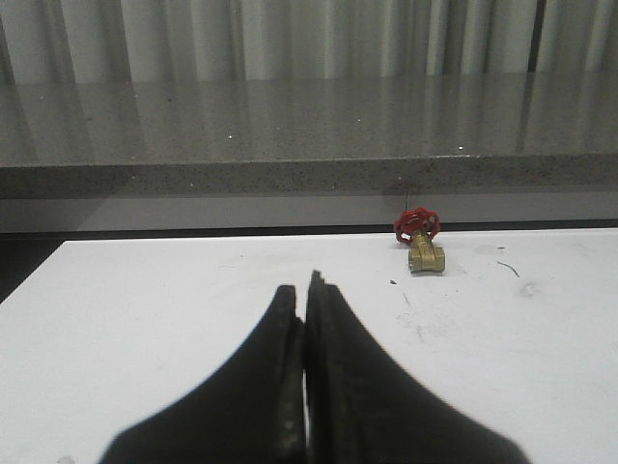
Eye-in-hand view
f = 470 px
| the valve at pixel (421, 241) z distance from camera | 50 centimeters. |
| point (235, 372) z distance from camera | 8 centimeters. |
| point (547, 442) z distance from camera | 30 centimeters. |
